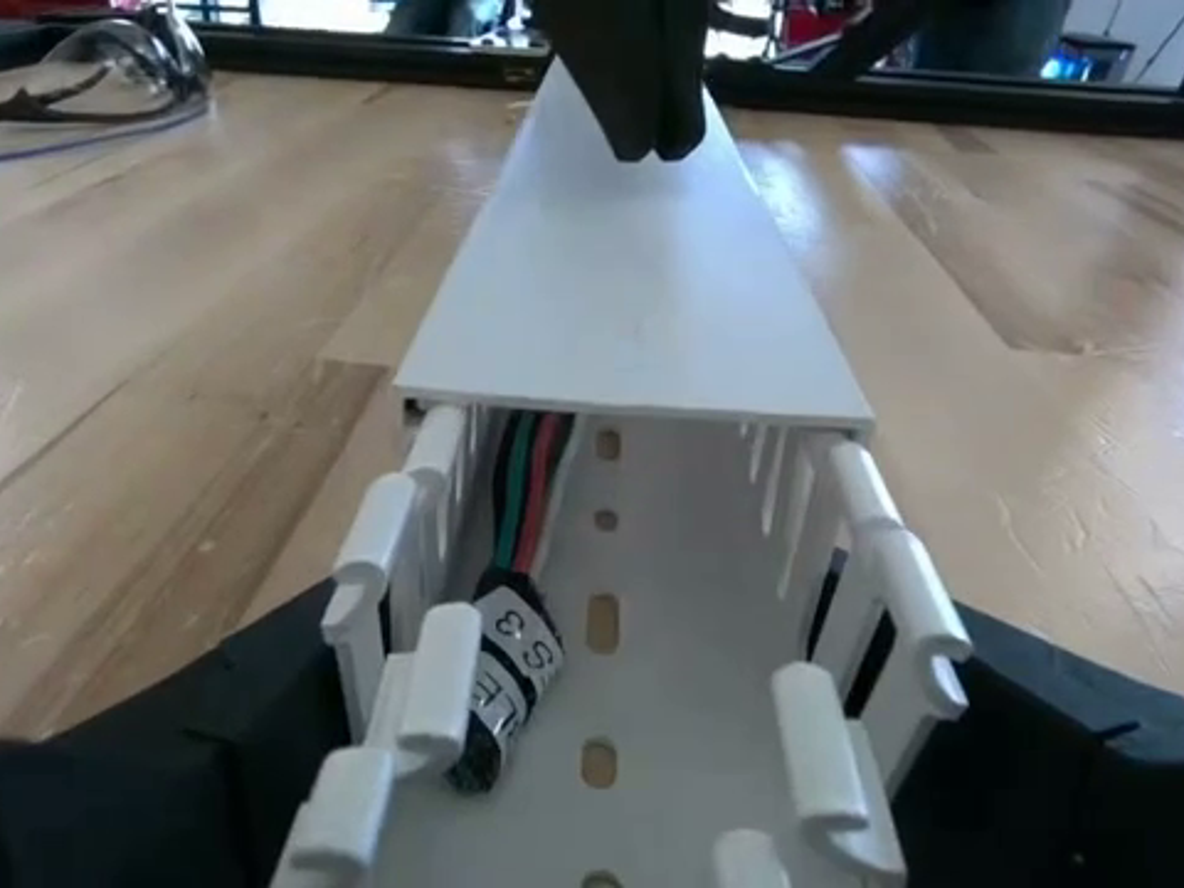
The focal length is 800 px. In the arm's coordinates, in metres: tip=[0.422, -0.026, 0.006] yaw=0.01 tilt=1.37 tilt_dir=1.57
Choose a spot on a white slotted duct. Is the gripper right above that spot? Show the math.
White slotted duct: at (608, 615)
Going straight down, the gripper lands at: (615, 591)
Offset right in the image ~ 0.001 m
Offset up in the image ~ 0.010 m (measured in the arm's xy plane; from this camera angle, the point appears below the landing spot)
Image right, in the arm's axes = (cos(yaw), sin(yaw)) = (cos(0.01), sin(0.01)) = (1.000, 0.010)
Image up, in the arm's axes = (-sin(yaw), cos(yaw)) = (-0.010, 1.000)
Move = offset right * image right + offset up * image up = 0.001 * (1.000, 0.010) + 0.010 * (-0.010, 1.000) = (0.001, 0.010) m
Target = tip + move = (0.422, -0.026) + (0.001, 0.010) = (0.423, -0.016) m
Length of the move = sqrt(0.001**2 + 0.010**2) = 0.010 m
Lined up (within 0.02 m)? 0.010 < 0.02, so yes
